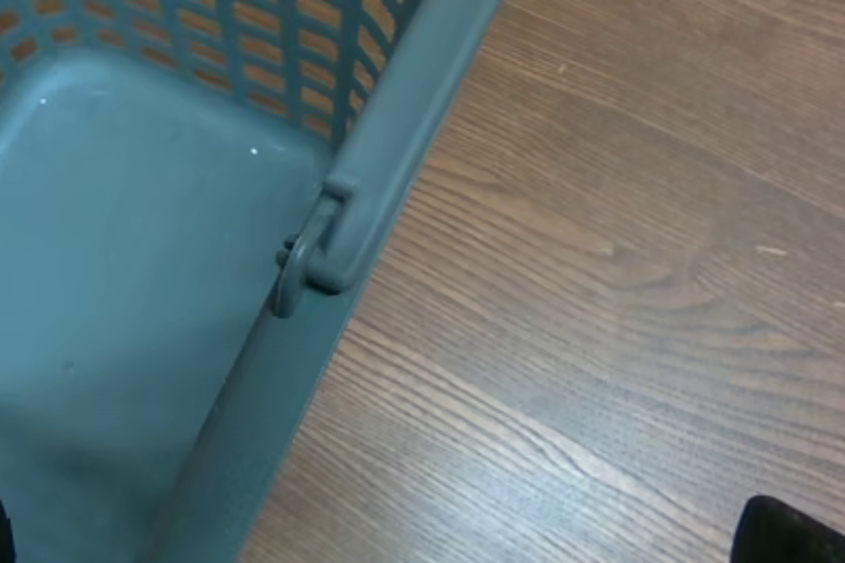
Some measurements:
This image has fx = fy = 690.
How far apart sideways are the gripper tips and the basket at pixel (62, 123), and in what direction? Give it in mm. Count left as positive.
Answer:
186
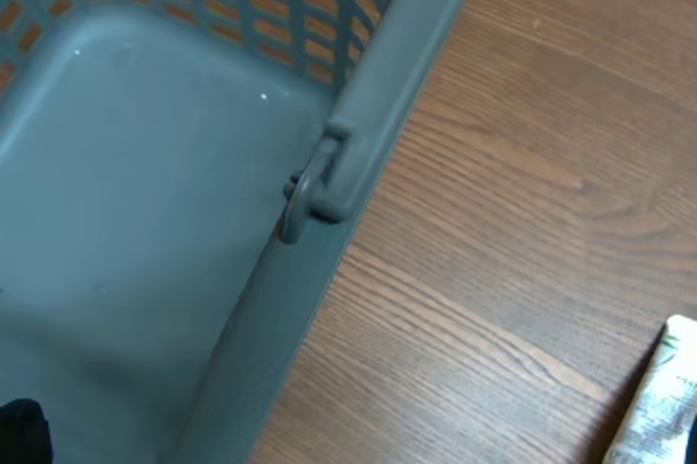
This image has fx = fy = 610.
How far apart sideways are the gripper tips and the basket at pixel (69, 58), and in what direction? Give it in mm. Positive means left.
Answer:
203
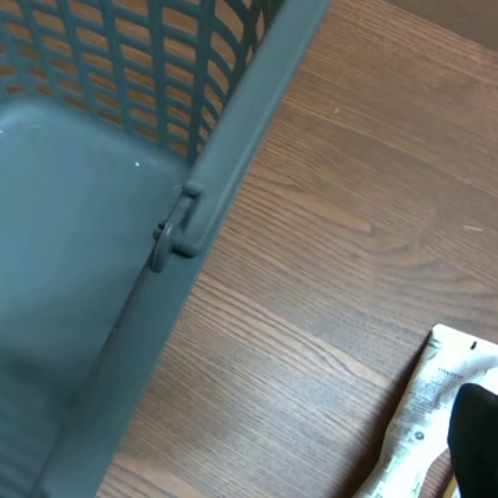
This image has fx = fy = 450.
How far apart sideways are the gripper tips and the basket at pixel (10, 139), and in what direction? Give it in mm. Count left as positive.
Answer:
187
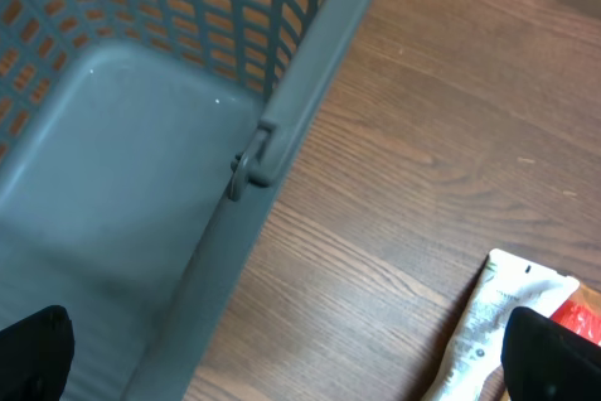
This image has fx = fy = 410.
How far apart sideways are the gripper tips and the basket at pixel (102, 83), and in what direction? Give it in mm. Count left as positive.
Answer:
186
